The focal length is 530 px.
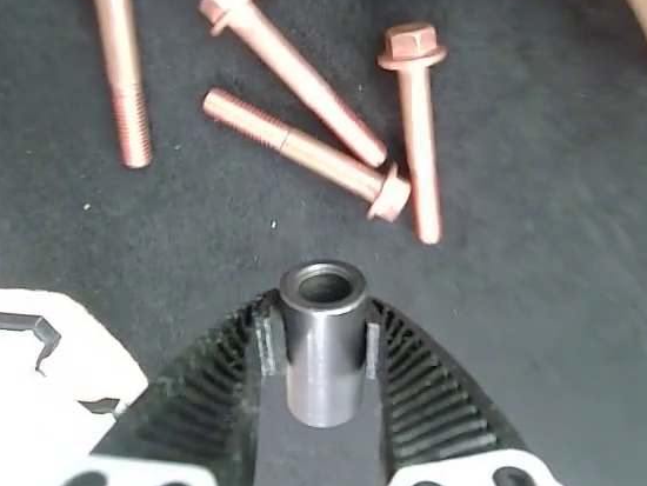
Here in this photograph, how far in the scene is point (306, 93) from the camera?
0.584 feet

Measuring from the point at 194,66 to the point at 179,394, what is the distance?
4.89 inches

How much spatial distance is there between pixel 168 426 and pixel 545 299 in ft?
0.58

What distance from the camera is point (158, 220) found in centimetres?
21.2

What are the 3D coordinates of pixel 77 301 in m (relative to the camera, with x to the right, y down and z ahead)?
(-0.105, 0.025, 0.232)

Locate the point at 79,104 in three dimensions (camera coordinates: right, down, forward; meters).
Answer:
(-0.087, -0.049, 0.190)

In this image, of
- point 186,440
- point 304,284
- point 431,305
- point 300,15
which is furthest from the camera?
point 431,305

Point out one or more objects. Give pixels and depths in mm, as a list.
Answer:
- black cloth [572,247]: 210 mm

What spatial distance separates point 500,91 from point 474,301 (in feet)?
0.29

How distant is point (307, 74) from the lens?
6.90 inches

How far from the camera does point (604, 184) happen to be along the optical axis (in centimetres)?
19.6

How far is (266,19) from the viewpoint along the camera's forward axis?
16.9 cm

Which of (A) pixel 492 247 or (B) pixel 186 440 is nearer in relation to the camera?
(B) pixel 186 440

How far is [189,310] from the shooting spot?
0.761ft

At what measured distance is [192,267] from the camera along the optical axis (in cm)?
22.2

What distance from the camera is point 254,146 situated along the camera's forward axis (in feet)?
0.64

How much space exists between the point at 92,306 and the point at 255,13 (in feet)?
0.47

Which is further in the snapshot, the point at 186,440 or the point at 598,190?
the point at 598,190
